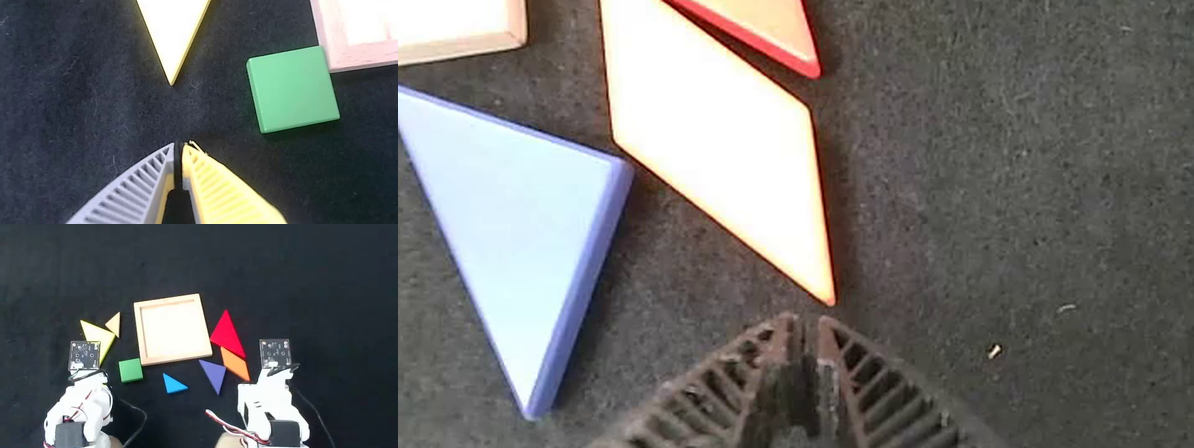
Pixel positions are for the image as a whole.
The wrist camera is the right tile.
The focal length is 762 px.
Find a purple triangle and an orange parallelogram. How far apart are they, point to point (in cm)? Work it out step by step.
Purple triangle: at (520, 219), depth ≈ 13.2 cm
Orange parallelogram: at (711, 130), depth ≈ 13.1 cm
Offset across the image ≈ 3.6 cm
Depth offset = 13.2 - 13.1 = 0.1 cm
Distance = sqrt(offset across the image^2 + depth offset^2) = sqrt(3.6^2 + 0.1^2) = 3.6 cm
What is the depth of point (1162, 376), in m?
0.133
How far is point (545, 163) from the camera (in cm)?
13.3
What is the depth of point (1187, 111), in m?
0.137
